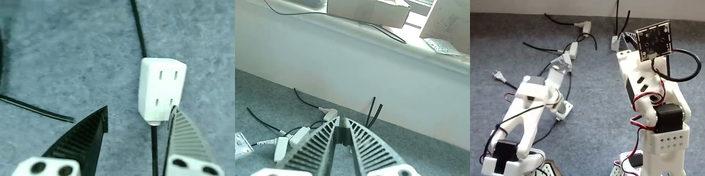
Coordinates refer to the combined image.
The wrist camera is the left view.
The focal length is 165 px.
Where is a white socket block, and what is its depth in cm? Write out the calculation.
Location: (161, 88)
Edges: (138, 90), (181, 93)
Span in pixels = √((181 - 138)² + (93 - 90)²) = 43 px
True span ≈ 3.4 cm
Depth = focal length × true span / span in pixels = 165 × 3.4 / 43 = 13.0 cm
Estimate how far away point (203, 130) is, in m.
0.161
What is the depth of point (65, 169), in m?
0.073
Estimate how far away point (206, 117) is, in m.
0.156
